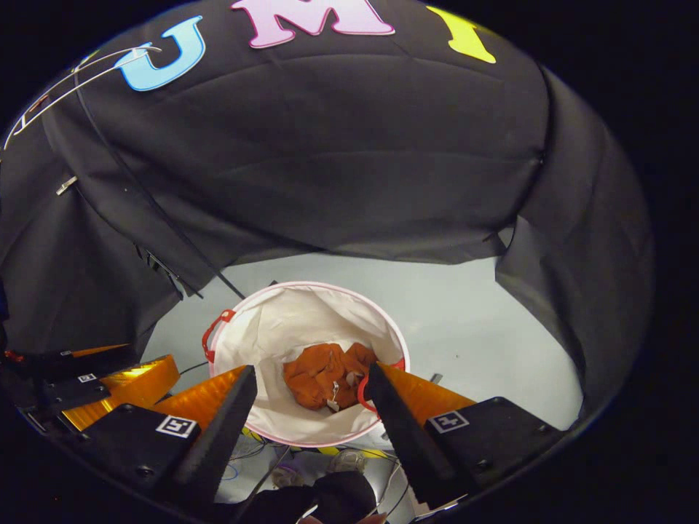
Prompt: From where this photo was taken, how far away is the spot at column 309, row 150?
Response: 0.614m

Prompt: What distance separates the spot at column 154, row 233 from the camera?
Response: 0.729m

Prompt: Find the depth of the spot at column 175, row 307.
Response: 1.078m

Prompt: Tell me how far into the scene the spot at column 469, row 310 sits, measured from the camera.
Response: 1.010m

